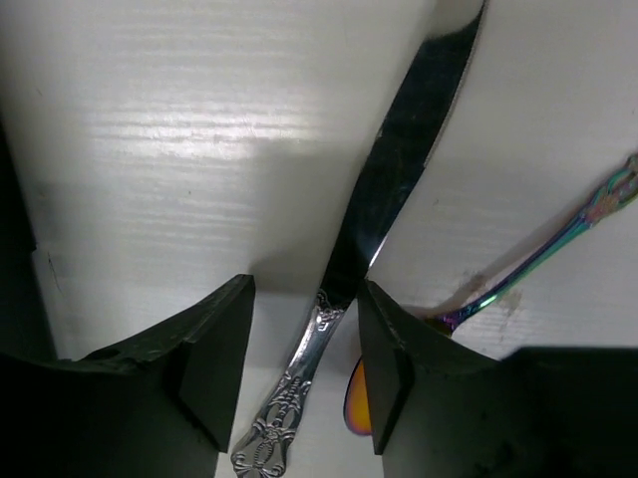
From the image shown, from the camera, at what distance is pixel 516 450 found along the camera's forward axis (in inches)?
1.47

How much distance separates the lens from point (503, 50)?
0.396 feet

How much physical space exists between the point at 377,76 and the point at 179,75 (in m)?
0.065

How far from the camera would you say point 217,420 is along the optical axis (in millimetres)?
103

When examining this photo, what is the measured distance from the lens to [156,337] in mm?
86

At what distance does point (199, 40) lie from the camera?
0.125 m

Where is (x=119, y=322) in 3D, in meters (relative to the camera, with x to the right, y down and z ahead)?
(-0.084, 0.033, 0.163)

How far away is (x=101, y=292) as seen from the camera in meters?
0.159

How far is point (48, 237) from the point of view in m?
0.152

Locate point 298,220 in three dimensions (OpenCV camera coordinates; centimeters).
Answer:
(-0.7, -0.8, 14.4)

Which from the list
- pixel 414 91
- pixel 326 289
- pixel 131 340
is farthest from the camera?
pixel 326 289

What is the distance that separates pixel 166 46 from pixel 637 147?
6.23 inches

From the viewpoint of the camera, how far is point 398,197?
0.450 feet

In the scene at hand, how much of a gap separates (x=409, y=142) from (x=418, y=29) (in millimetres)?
34

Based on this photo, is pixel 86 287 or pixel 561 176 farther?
pixel 86 287

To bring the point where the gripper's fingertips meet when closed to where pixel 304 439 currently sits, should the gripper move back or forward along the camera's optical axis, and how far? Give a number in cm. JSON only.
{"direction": "forward", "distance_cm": 2.9}

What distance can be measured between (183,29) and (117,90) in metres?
0.031

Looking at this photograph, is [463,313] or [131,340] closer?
[131,340]

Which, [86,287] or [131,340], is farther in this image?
[86,287]

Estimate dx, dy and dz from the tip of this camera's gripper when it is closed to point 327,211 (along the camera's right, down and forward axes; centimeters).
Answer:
(0.9, -2.8, -0.8)

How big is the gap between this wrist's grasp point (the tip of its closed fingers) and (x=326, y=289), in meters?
0.009

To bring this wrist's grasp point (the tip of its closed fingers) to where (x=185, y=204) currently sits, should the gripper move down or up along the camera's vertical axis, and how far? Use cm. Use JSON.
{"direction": "up", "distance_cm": 3.1}

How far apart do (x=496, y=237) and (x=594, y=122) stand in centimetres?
4.7

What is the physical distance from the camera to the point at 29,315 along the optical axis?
15.1cm

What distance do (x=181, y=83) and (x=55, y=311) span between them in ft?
0.360

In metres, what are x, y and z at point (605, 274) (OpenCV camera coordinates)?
(0.106, 0.012, 0.143)

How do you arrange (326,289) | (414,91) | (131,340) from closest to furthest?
(131,340), (414,91), (326,289)
